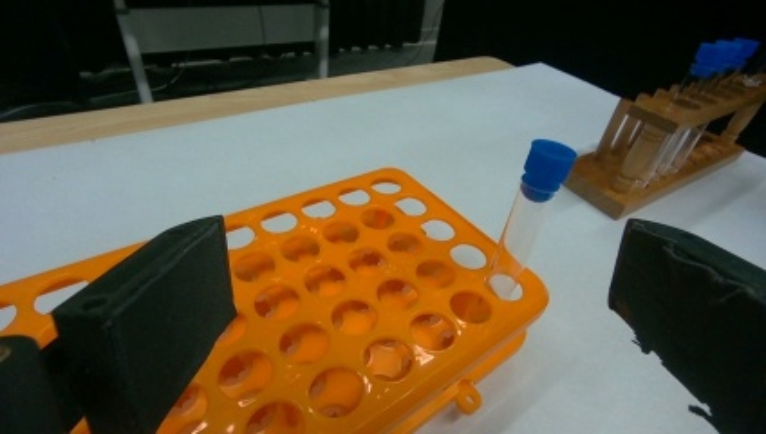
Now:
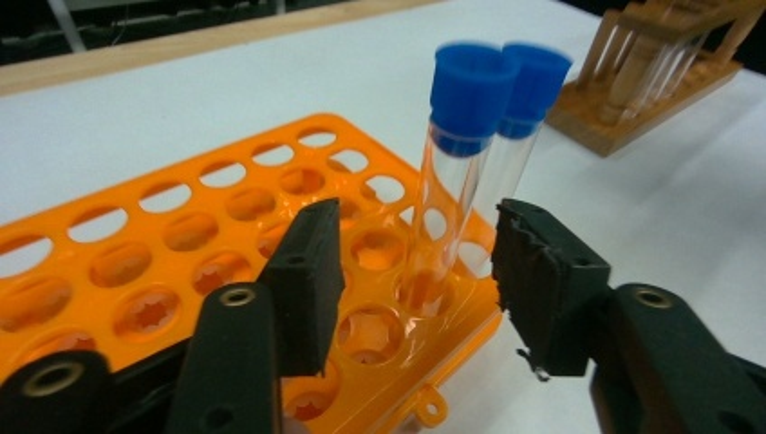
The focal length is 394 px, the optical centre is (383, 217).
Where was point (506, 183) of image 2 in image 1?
[535, 231]
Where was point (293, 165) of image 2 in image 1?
[369, 206]
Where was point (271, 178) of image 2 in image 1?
[355, 214]
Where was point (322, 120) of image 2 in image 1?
[389, 173]
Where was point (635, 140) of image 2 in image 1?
[644, 206]
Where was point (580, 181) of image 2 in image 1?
[595, 238]
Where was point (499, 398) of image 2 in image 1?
[520, 403]
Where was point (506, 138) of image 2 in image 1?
[537, 201]
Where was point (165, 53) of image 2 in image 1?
[245, 103]
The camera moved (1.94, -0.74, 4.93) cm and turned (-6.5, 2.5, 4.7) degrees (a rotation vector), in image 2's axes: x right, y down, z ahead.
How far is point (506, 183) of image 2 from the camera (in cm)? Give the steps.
In image 1: (535, 231)
Lens distortion: small
Without the rotation = (535, 231) rotated by (6.5, -2.5, -4.7) degrees = (515, 175)
Shift in x = 515 - 506 = 9 px, too small to triangulate
Estimated depth ~ 10.1 cm
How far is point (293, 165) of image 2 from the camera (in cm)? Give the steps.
In image 1: (369, 206)
Lens distortion: small
Without the rotation = (369, 206) rotated by (6.5, -2.5, -4.7) degrees = (349, 163)
Shift in x = 349 - 293 = 56 px
Pixels from centre = 349 - 383 = -34 px
Depth = (focal length * move right - pixels from centre * move ahead) / shift = (394 * 1.94 - (-34) * 4.93) / 56 = (764.36 - (-167.62)) / 56 = 931.98 / 56 = 16.6 cm
